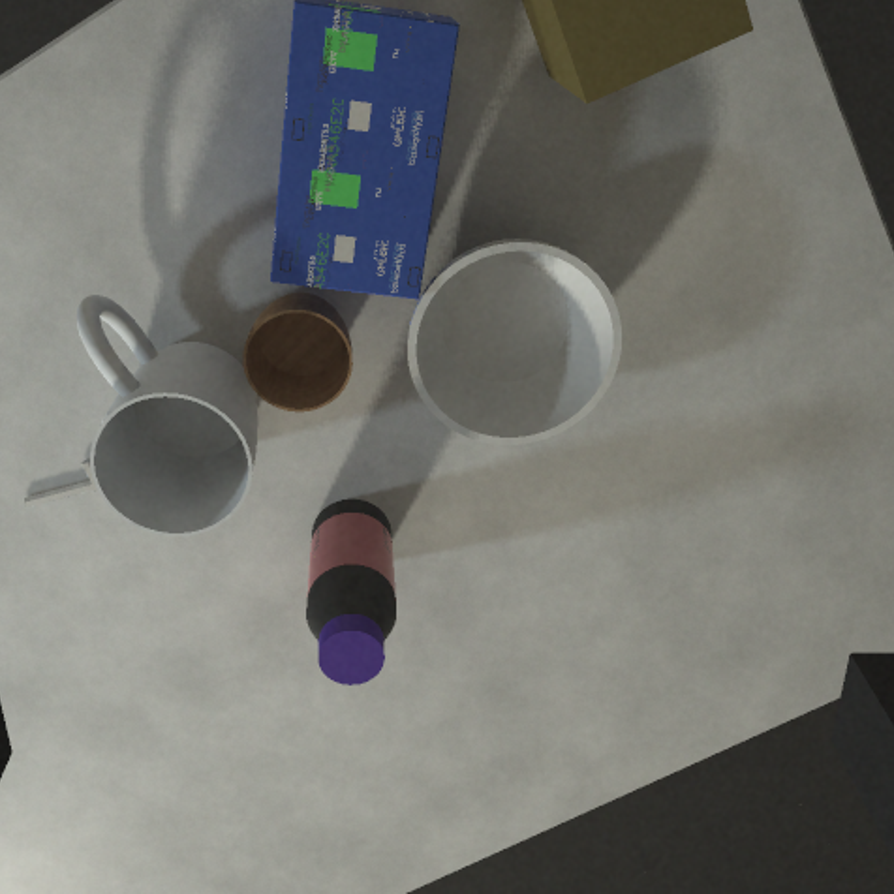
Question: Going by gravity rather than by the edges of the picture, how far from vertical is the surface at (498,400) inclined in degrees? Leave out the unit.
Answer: 32

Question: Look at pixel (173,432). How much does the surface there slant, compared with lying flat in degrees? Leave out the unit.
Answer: 0

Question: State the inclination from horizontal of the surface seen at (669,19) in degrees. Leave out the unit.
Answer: 0

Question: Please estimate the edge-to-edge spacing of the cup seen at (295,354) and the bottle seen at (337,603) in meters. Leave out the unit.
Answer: 0.071

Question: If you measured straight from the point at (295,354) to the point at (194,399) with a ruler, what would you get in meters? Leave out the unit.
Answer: 0.081

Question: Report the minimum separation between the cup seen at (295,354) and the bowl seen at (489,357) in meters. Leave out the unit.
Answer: 0.025

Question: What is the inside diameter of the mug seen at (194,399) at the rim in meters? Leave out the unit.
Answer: 0.067

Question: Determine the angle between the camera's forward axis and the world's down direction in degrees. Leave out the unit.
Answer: 26

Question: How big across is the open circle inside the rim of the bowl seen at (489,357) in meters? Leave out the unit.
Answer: 0.091

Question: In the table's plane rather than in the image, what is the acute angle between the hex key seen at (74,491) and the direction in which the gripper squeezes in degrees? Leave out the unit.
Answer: 14

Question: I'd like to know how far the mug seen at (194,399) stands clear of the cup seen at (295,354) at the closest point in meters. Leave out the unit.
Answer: 0.006

